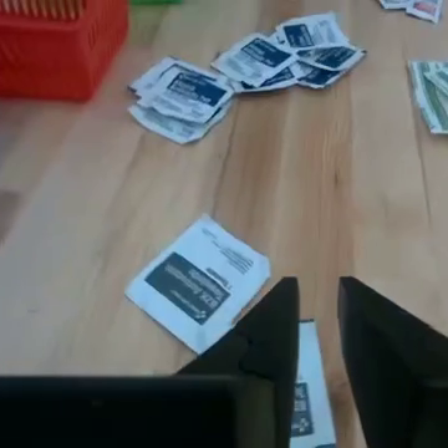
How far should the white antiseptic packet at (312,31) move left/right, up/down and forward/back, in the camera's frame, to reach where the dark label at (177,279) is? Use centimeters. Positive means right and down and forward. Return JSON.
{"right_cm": -7.5, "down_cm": 18.4, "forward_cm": -13.1}

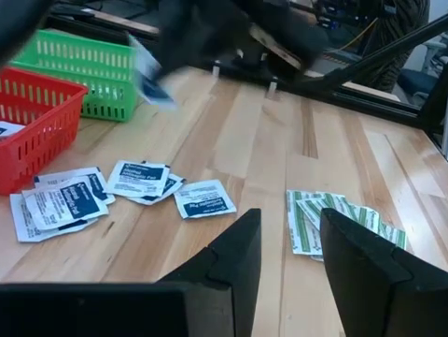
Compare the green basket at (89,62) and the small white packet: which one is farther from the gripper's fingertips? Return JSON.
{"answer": "green basket"}

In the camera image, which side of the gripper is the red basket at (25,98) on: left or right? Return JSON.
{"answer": "left"}

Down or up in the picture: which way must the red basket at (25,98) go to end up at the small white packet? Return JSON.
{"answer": "down"}

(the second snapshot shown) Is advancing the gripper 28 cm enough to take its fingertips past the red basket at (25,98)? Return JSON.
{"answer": true}

